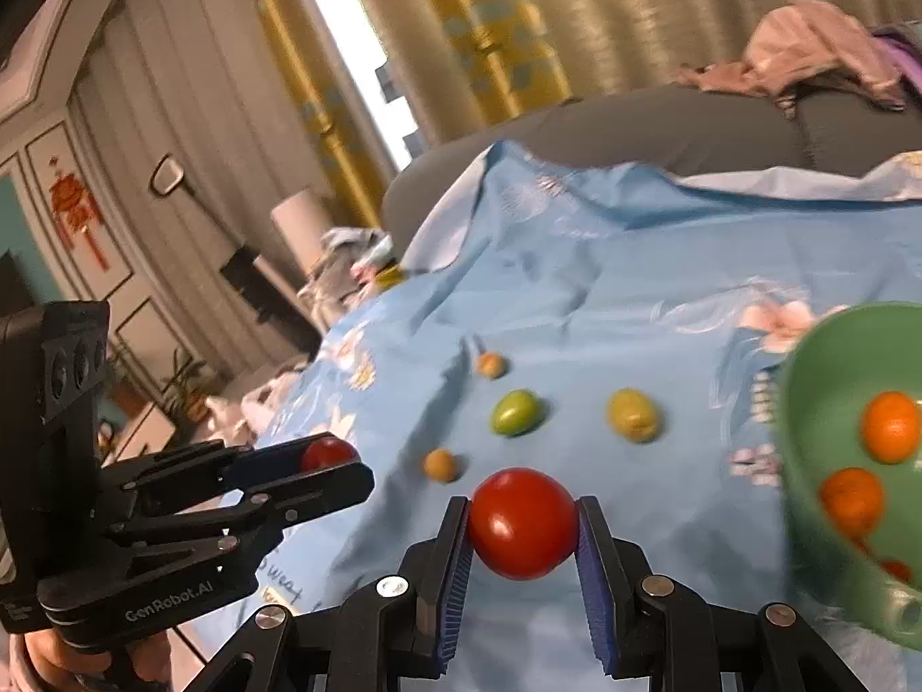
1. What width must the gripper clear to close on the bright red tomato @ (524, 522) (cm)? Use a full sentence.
The real-world width of the bright red tomato @ (524, 522) is close to 3.0 cm.
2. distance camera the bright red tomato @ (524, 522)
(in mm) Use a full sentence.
From where the picture was taken, the bright red tomato @ (524, 522) is about 103 mm away.
